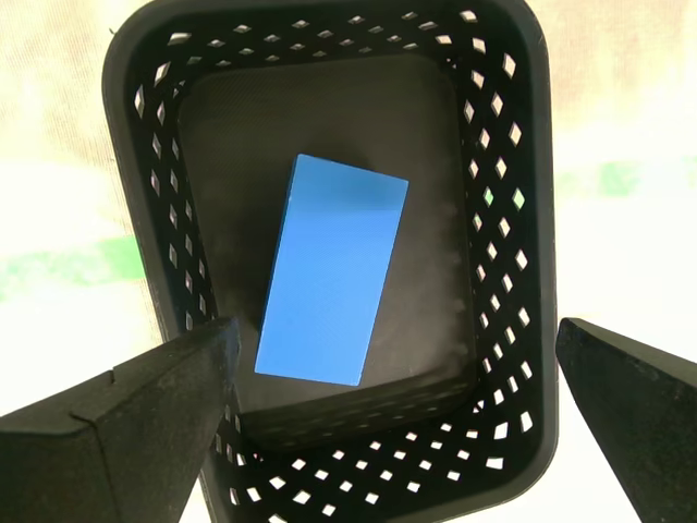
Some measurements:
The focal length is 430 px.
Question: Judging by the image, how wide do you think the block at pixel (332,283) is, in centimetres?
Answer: I'd put it at 4 cm.

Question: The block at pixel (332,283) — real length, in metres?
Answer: That's around 0.08 m.

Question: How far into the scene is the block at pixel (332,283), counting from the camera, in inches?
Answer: The block at pixel (332,283) sits about 6 in away.

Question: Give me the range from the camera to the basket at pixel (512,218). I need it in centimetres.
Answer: 17 cm or so.

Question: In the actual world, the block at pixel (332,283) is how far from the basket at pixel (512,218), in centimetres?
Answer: I'd say 8 cm.

